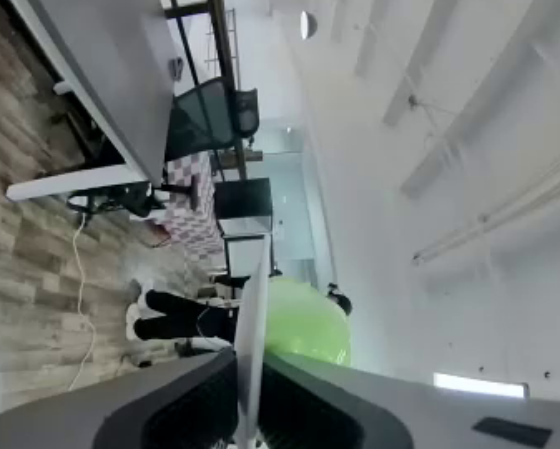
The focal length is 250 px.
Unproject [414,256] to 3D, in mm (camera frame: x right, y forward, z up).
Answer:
(1822, 3232, -429)

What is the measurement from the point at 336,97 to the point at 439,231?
2.972 metres

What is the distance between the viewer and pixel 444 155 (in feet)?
8.879

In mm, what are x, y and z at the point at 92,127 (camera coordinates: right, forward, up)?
(-1053, 1147, 567)

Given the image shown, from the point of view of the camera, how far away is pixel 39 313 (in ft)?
2.453

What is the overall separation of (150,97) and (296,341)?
2.753 feet

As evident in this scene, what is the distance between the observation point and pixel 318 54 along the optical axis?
4.735m

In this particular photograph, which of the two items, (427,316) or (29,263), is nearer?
(29,263)

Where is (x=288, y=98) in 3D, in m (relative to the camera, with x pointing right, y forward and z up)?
(0.199, 4.609, 2.434)

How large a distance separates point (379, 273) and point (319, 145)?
2223mm

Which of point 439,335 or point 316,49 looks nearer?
point 439,335

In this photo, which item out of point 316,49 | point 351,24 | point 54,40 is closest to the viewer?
point 54,40

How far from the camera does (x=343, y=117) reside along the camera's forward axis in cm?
423.4

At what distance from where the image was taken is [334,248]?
11.868 feet

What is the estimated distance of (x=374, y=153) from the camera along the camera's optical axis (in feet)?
13.065

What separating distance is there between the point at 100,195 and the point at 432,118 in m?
3.455

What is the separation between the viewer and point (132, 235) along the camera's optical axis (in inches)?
66.29

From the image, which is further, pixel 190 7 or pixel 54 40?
pixel 190 7

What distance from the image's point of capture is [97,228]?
1.255 metres

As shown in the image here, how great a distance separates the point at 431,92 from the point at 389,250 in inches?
87.00

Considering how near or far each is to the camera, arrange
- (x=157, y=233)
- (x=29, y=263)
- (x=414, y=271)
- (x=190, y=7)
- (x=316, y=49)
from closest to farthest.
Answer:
1. (x=29, y=263)
2. (x=190, y=7)
3. (x=157, y=233)
4. (x=414, y=271)
5. (x=316, y=49)

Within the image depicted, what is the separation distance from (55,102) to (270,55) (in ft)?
16.685

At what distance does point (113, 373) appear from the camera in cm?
119.4
